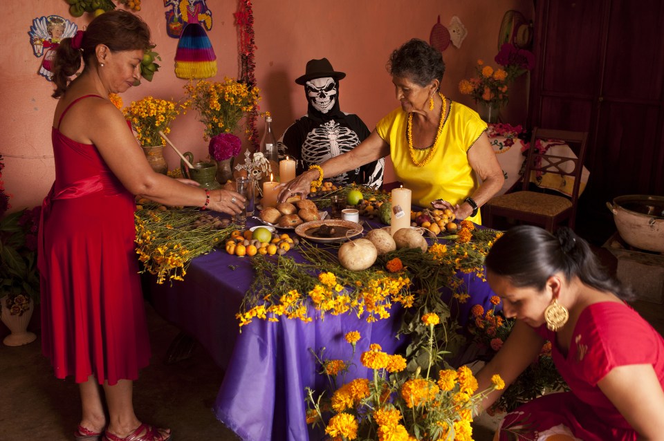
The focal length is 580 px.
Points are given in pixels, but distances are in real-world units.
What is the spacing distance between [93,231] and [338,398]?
1.28 metres

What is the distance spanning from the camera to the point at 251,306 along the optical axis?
1792 mm

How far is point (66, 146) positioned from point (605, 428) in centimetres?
205

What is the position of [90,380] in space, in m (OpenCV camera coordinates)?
(-1.04, 0.69, 2.48)

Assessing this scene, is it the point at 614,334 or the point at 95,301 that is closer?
the point at 614,334

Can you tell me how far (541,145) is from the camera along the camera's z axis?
5.00 metres

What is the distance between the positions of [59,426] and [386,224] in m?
1.86

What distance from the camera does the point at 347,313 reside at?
189cm

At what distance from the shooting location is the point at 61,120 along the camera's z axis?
218 centimetres

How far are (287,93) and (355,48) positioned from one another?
827 mm

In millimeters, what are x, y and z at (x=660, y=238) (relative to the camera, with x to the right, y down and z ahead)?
(2209, 119, 3889)

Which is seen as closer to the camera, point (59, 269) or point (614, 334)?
point (614, 334)

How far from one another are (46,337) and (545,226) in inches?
136

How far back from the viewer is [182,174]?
3365 millimetres

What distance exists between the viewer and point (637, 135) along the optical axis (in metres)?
5.13

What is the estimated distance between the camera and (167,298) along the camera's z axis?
2482 mm

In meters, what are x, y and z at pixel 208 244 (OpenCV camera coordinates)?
(-0.49, 0.09, 2.29)

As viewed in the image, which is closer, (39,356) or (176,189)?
(176,189)

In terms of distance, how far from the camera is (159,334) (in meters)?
3.68

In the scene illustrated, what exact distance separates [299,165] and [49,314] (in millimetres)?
2083

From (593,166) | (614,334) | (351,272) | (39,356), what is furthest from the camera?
(593,166)

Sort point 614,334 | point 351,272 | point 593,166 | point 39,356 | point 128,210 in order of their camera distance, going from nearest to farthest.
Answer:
1. point 614,334
2. point 351,272
3. point 128,210
4. point 39,356
5. point 593,166

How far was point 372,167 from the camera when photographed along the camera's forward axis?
13.0 feet
